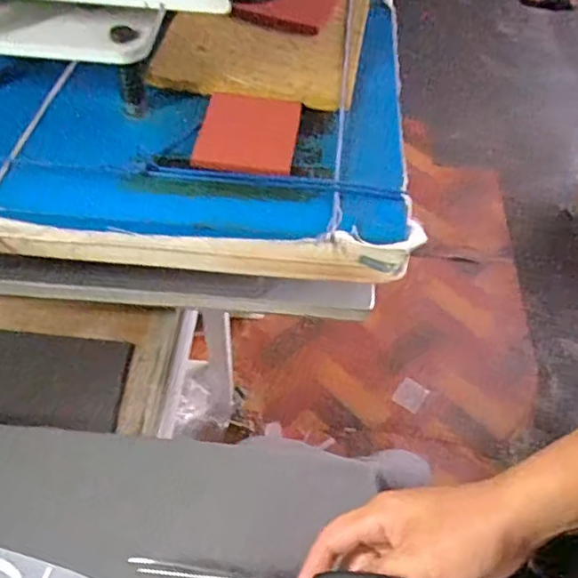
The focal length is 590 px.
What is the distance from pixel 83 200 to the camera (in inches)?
17.72

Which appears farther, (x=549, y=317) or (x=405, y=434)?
(x=549, y=317)

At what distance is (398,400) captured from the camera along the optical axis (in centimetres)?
153.0

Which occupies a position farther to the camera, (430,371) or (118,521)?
(430,371)

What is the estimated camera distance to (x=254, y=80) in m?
0.537

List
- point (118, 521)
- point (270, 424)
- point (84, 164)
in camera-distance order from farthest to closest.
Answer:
point (270, 424), point (84, 164), point (118, 521)

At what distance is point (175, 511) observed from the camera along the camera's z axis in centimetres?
43.0

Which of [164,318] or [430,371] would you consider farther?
[430,371]

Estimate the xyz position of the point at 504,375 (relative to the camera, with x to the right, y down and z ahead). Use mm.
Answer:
(594, 239, 1630)

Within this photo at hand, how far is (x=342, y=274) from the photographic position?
46.8cm

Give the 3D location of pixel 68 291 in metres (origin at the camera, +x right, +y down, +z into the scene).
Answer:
(-0.219, 0.002, 0.587)

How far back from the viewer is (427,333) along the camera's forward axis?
1656 millimetres

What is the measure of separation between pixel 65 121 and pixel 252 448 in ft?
0.995

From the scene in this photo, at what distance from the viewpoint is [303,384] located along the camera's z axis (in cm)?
151.5

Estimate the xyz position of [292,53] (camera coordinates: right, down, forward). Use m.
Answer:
(0.003, -0.224, 0.564)

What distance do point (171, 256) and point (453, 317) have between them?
1388 millimetres

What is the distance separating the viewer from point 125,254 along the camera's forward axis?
18.30 inches

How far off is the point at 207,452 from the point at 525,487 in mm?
234

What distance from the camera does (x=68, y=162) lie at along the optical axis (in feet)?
1.528

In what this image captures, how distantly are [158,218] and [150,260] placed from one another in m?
0.044

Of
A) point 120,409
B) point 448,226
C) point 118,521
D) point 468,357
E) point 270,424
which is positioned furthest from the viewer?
point 448,226

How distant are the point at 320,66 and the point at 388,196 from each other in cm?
16.9

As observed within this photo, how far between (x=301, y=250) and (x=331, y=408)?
43.99 inches
